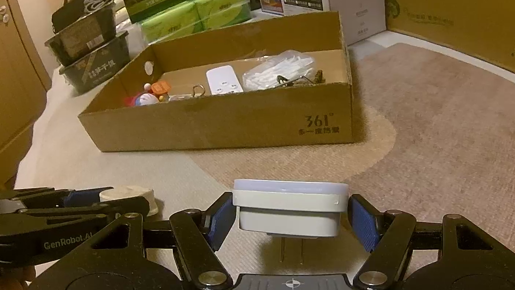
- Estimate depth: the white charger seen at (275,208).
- 12.1 cm
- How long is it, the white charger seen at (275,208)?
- 4.9 cm
